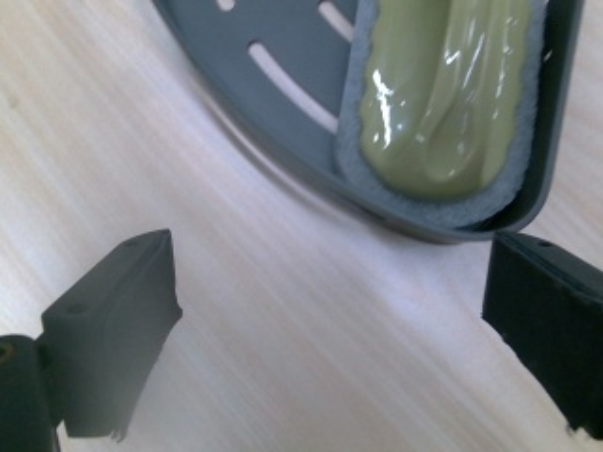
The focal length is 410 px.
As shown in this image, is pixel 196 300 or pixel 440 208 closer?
pixel 440 208

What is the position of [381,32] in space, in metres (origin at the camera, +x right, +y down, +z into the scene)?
(0.033, -0.080, 0.169)

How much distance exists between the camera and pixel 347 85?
0.576 ft

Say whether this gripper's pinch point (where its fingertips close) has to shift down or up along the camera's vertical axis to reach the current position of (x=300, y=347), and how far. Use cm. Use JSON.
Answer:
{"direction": "down", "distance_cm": 5.0}

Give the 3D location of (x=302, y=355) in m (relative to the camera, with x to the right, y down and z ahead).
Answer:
(0.000, 0.060, 0.189)

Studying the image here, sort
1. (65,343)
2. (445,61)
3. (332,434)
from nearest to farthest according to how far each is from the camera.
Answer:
(65,343) → (445,61) → (332,434)

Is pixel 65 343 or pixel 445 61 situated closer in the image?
pixel 65 343

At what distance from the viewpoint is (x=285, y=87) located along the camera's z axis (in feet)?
0.652

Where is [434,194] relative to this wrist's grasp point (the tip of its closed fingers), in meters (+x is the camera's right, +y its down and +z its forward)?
(0.044, -0.018, 0.044)

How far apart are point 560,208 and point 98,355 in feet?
0.659

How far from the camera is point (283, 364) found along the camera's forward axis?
18.9 cm

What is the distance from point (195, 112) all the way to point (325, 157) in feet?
0.221

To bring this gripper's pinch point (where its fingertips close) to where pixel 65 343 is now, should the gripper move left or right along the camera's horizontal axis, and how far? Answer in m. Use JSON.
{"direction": "left", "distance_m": 0.044}

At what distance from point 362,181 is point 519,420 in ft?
0.426

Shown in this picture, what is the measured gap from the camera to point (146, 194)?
0.196 m

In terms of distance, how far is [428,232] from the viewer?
0.536 feet

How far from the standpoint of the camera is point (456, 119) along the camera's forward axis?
0.499ft

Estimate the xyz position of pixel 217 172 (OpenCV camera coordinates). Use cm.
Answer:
(-4.0, -2.6, 19.6)

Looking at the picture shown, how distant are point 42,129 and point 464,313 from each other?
22.2 cm

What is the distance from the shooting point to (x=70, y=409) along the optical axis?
2.62 inches

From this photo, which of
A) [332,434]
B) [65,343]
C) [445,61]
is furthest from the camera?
[332,434]

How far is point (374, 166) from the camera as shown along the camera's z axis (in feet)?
0.534

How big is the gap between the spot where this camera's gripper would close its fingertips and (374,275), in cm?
8.5

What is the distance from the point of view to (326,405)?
0.613 ft

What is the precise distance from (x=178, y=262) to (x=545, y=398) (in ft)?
0.588

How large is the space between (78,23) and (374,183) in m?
0.170

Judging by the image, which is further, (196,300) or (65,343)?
(196,300)
